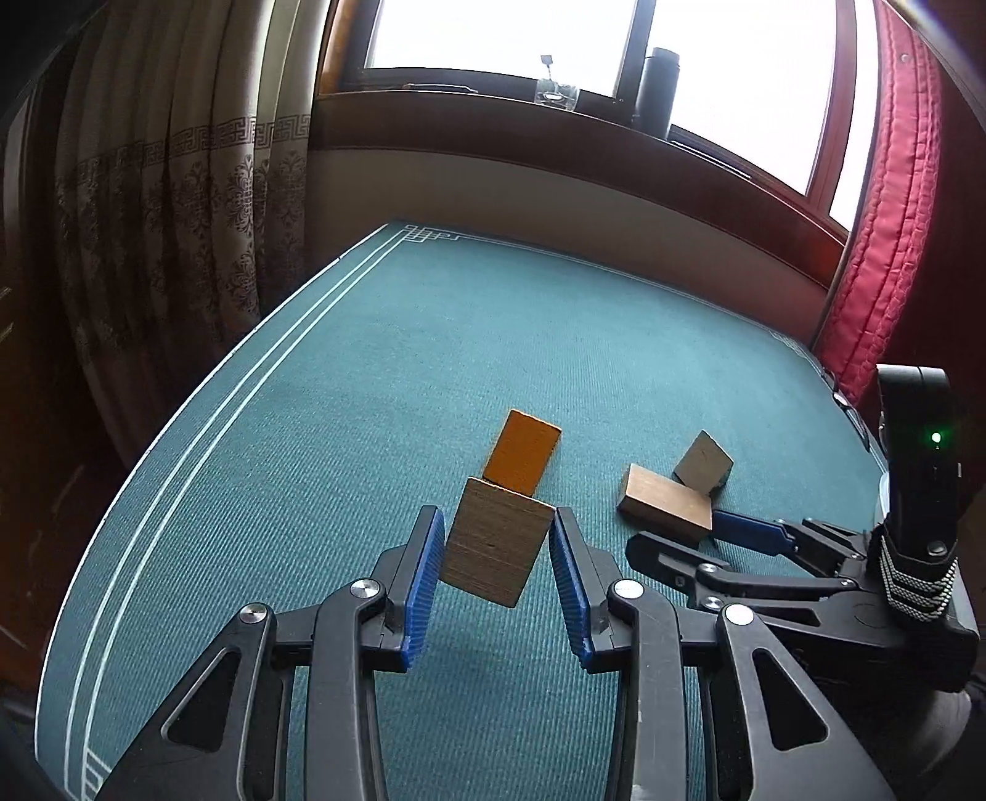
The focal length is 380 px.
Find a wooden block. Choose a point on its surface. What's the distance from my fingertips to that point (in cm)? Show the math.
Where the fingertips would meet: pixel (492, 515), depth ≈ 13.1 cm
Wooden block: pixel (498, 532), depth ≈ 11.7 cm
Forward = object depth - fingertip depth = 11.7 - 13.1 = -1.4 cm
Right of the fingertips ≈ 0.2 cm
Down from the fingertips ≈ 0.2 cm
Distance = √(forward² + right² + down²) = √((-1.4)² + 0.2² + 0.2²) = 1.4 cm
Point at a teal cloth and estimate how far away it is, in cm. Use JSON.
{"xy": [357, 410], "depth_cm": 22.5}
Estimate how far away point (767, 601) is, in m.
0.090
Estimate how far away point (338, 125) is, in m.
0.480
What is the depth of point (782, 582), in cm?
9.9
